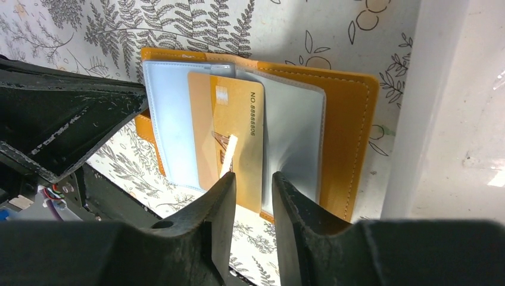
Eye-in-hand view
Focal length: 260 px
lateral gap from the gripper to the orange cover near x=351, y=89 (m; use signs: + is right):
0.04
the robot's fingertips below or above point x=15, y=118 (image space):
below
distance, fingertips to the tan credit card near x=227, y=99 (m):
0.05
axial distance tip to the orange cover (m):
0.01
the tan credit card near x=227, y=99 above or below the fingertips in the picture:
above
